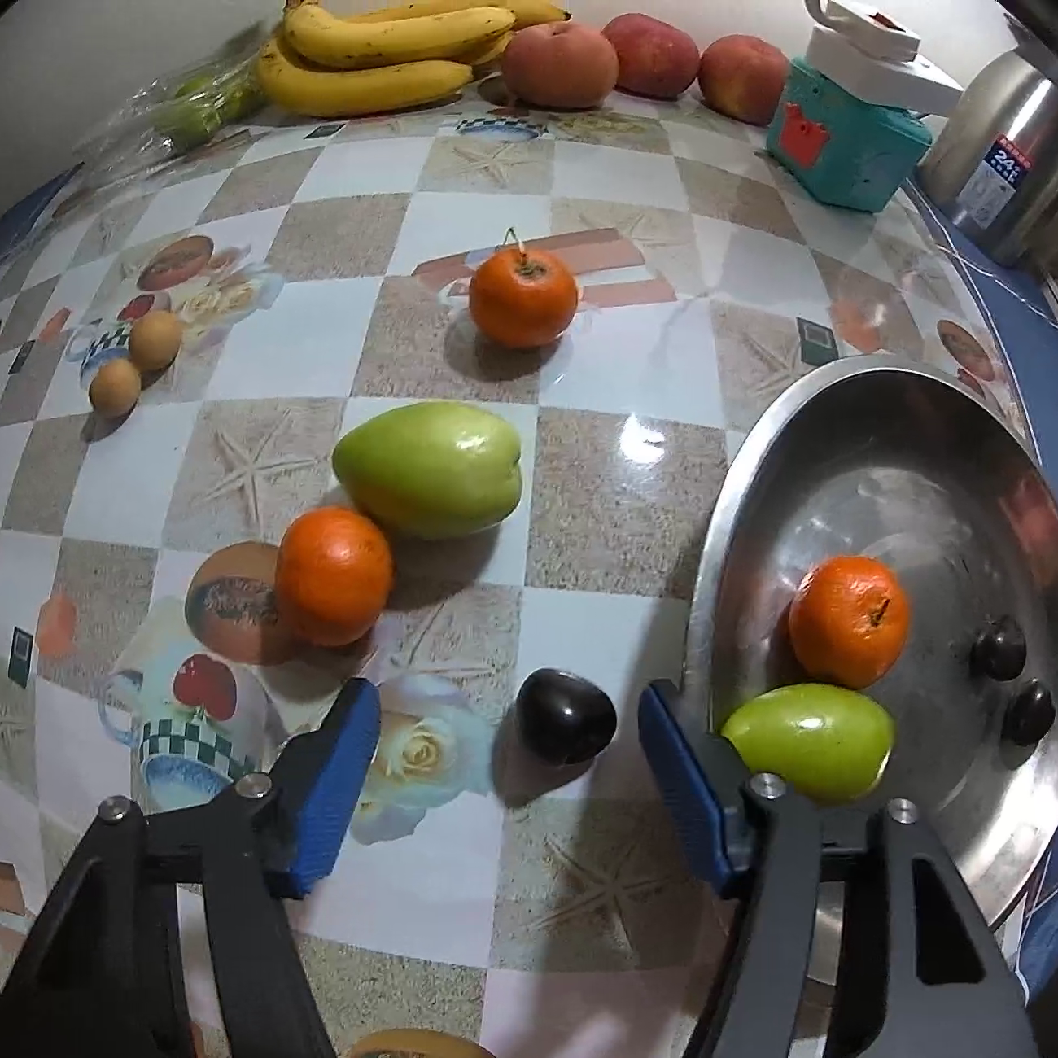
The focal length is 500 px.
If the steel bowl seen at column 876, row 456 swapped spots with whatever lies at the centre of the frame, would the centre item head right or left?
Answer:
right
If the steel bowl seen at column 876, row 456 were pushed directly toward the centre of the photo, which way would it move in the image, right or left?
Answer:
left
